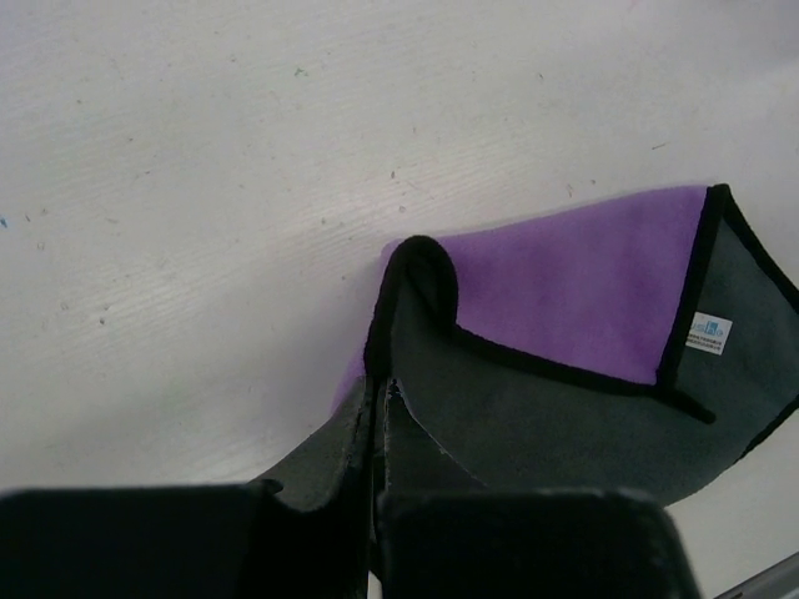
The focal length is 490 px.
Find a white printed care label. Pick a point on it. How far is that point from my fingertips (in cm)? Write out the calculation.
Where the fingertips would meet: pixel (380, 384), depth: about 14.8 cm
White printed care label: pixel (708, 333), depth: about 28.1 cm
Forward = object depth - fingertip depth = 28.1 - 14.8 = 13.3 cm
Right of the fingertips: about 18.4 cm
Down from the fingertips: about -0.7 cm
Distance = sqrt(forward^2 + right^2 + down^2) = sqrt(13.3^2 + 18.4^2 + (-0.7)^2) = 22.7 cm
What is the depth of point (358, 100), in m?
0.253
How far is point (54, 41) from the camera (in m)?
0.228
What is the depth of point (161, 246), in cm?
23.9
